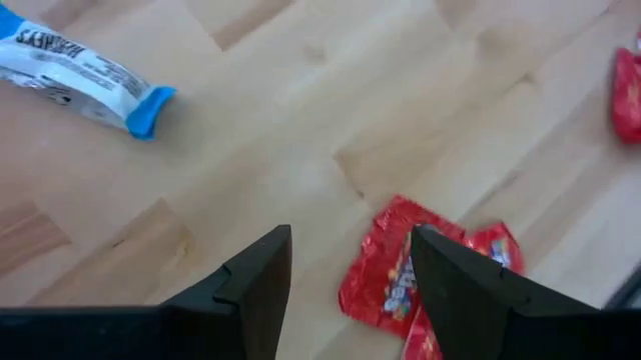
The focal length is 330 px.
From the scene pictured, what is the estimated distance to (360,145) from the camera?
20.7cm

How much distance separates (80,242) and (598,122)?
0.363m

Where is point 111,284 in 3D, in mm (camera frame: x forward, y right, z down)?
(177, -116, 56)

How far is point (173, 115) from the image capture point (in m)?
0.182

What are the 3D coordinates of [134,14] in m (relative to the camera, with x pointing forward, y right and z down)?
(0.176, -0.104, -0.093)

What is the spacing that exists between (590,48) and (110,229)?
35.5cm

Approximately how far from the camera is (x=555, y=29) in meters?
0.240

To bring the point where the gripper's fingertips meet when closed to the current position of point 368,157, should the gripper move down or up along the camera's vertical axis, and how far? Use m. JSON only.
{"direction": "up", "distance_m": 0.036}

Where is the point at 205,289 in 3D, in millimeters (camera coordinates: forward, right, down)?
(64, -23, 21)

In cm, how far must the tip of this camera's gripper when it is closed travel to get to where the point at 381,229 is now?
10.2

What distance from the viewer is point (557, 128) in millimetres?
242

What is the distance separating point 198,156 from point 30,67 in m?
0.086

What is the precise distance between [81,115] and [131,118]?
0.035 m

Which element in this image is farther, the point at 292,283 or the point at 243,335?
the point at 292,283

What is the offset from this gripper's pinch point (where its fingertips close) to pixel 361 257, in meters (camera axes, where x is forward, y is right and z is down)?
(0.096, 0.014, 0.028)

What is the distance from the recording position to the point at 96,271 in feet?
0.574

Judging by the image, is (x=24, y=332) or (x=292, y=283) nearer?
(x=24, y=332)

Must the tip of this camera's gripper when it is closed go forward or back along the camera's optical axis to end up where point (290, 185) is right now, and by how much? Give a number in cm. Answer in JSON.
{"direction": "forward", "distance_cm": 8.8}

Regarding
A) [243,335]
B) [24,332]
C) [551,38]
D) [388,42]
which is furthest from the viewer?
[551,38]

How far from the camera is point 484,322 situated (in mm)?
67

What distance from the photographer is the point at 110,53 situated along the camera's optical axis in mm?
174

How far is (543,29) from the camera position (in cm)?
23.7

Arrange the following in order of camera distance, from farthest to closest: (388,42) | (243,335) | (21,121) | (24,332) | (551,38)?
(551,38) → (388,42) → (21,121) → (243,335) → (24,332)

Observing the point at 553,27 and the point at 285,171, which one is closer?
the point at 285,171

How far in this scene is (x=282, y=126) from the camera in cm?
19.6

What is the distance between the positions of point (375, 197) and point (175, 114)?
12.9cm
